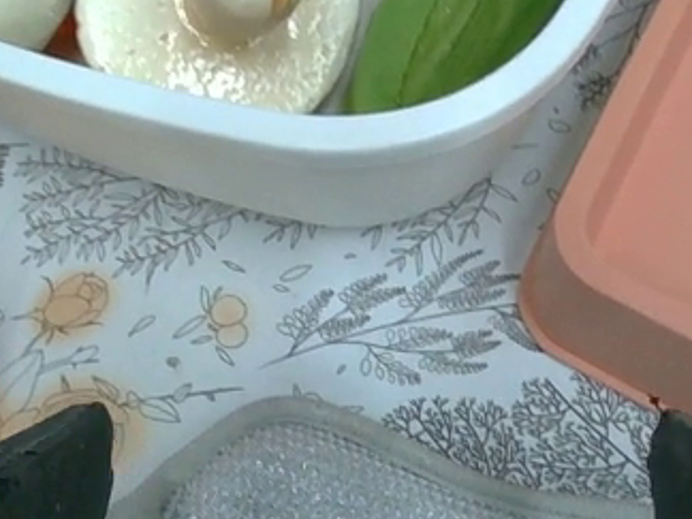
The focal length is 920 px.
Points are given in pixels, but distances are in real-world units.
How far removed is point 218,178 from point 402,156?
0.06 m

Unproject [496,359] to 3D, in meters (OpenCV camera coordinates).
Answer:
(0.041, 0.027, 0.245)

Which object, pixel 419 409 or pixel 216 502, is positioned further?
pixel 419 409

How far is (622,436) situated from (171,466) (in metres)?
0.11

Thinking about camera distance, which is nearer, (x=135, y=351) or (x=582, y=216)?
(x=582, y=216)

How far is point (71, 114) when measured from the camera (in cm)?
21.5

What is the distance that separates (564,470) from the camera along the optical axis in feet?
0.75

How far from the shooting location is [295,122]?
190mm

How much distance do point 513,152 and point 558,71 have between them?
85 mm

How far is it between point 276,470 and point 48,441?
9.9 cm

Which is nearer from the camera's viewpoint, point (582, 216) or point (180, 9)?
point (582, 216)

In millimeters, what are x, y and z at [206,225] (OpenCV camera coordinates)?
(-41, -10, 274)

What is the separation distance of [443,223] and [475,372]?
0.155 ft

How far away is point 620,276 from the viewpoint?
0.700 ft

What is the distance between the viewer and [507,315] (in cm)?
25.1

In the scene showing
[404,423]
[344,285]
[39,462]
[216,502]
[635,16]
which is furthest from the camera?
[635,16]

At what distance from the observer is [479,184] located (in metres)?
0.27

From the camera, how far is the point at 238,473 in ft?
0.72

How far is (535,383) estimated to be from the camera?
0.790 feet

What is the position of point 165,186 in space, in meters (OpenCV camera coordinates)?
(-0.054, -0.022, 0.281)

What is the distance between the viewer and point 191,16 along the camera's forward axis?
0.24m

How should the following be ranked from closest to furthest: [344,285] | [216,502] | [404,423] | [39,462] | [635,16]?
[39,462], [216,502], [404,423], [344,285], [635,16]
